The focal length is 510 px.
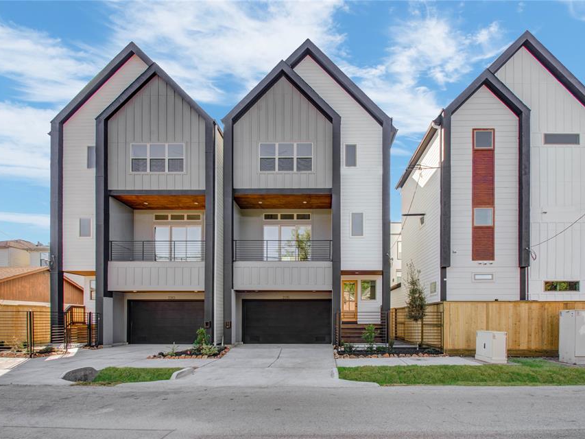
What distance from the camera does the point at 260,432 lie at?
787cm

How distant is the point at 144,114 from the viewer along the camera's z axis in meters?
21.7

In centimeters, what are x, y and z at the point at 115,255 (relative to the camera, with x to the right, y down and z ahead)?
(-774, 158, 2233)

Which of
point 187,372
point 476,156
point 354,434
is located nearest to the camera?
point 354,434

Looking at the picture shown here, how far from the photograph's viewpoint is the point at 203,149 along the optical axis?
21.3 metres

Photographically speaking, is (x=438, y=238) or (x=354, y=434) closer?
(x=354, y=434)

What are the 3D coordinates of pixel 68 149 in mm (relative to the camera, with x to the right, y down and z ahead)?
(-9771, -3074, 22343)

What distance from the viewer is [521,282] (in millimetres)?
20156

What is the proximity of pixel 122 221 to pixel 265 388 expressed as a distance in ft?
45.4

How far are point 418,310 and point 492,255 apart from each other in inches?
166

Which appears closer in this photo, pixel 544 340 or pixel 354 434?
pixel 354 434

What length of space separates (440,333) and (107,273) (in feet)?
44.5

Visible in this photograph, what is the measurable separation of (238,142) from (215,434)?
15359 mm

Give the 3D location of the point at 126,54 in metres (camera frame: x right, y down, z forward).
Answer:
(-7.45, -7.40, 22.90)

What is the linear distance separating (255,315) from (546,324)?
12.2 metres

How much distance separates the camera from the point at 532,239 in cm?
2041

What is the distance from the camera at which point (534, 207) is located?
20.7 metres

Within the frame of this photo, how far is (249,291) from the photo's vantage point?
75.4ft

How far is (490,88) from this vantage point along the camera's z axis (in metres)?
21.0

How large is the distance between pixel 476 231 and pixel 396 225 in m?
22.5

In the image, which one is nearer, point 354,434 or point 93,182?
point 354,434

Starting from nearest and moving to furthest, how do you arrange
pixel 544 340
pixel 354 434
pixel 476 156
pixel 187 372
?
pixel 354 434 < pixel 187 372 < pixel 544 340 < pixel 476 156

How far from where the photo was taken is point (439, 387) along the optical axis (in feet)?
37.0
